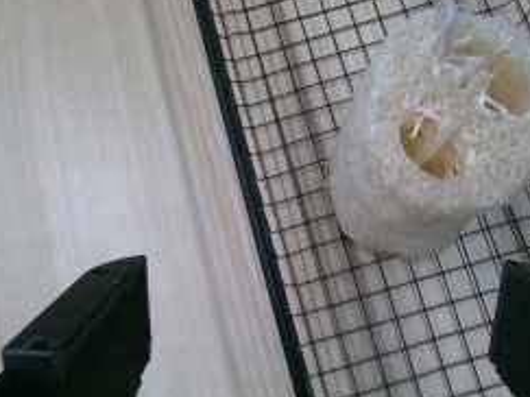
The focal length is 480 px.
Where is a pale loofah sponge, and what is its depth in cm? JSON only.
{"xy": [443, 142], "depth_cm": 14.3}
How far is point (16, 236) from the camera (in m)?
0.23
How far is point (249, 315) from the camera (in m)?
0.22
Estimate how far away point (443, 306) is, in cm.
20.9
